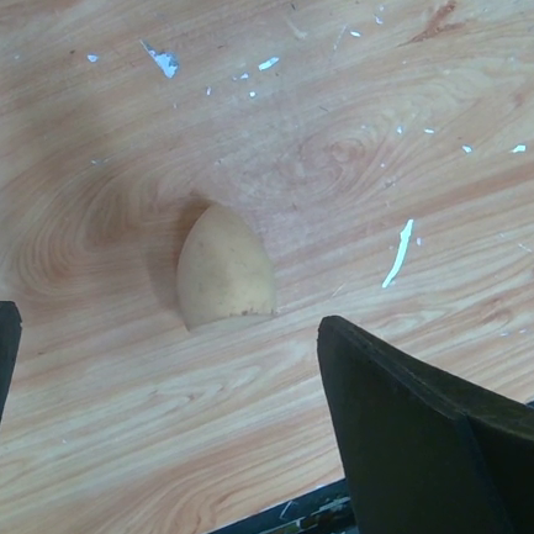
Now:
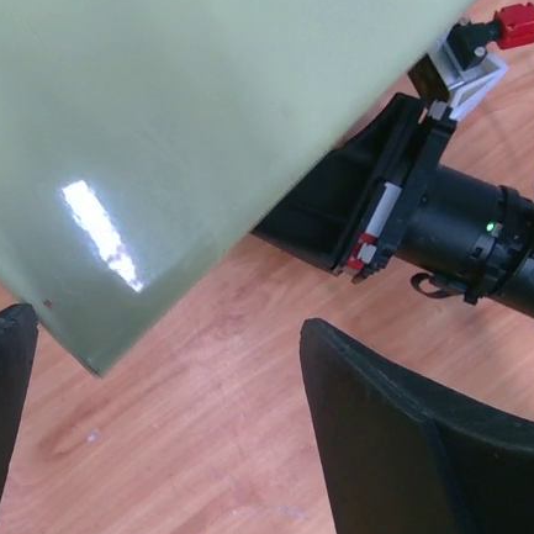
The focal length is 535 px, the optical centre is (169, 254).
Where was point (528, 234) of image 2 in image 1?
moved
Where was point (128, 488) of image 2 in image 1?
out of view
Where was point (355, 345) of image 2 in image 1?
on the gripper
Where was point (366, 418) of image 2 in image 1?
on the gripper
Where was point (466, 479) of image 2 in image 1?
on the gripper
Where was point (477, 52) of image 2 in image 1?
out of view
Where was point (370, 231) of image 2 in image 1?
out of view
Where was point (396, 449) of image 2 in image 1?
on the gripper
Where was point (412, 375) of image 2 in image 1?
on the gripper
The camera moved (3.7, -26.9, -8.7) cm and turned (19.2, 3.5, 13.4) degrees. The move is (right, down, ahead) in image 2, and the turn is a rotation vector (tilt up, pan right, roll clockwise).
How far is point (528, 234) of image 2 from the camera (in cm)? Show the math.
Same point in image 1: it moved, so can't triangulate
Depth by eye ≈ 26.5 cm
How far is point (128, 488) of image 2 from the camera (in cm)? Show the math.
Same point in image 1: out of view, so can't triangulate
Depth by eye ≈ 32.8 cm
